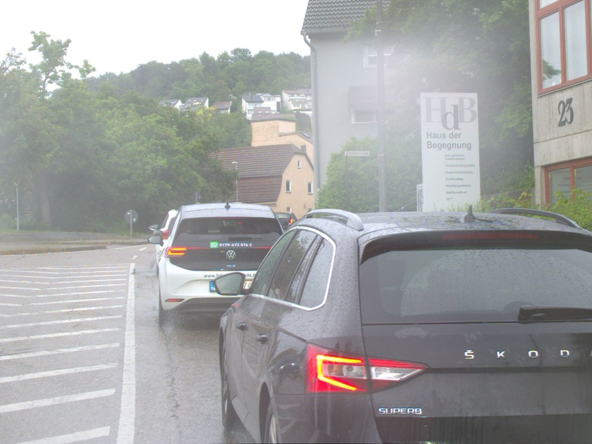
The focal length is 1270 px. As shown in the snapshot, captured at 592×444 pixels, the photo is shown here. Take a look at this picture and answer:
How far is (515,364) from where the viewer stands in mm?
4502

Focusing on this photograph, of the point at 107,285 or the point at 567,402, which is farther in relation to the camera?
the point at 107,285

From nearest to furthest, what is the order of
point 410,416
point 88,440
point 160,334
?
point 410,416, point 88,440, point 160,334

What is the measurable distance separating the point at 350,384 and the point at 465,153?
2363cm

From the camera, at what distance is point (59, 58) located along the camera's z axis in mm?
65856

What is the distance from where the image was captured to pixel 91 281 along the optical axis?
25.5 metres

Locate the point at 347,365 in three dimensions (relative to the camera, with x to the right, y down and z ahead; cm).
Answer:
(19, 52, 460)

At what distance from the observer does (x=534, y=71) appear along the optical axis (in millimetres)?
30241

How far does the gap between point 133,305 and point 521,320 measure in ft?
50.1

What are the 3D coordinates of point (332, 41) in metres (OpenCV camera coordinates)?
(1.31, -6.51, 45.97)

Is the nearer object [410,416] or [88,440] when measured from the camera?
[410,416]

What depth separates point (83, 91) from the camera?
212ft

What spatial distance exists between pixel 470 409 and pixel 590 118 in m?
21.1

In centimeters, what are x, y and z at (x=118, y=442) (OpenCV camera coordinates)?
(-115, 143, 828)

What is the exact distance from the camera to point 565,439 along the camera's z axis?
4431mm

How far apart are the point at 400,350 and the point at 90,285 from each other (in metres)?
19.8

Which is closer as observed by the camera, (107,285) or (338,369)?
(338,369)

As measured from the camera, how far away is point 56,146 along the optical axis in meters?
57.3

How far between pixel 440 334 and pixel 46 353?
30.9 feet

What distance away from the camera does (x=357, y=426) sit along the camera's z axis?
4.53 meters

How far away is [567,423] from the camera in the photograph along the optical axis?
14.7 feet

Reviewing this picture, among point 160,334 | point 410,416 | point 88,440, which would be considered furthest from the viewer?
point 160,334

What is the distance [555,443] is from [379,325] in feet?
2.44
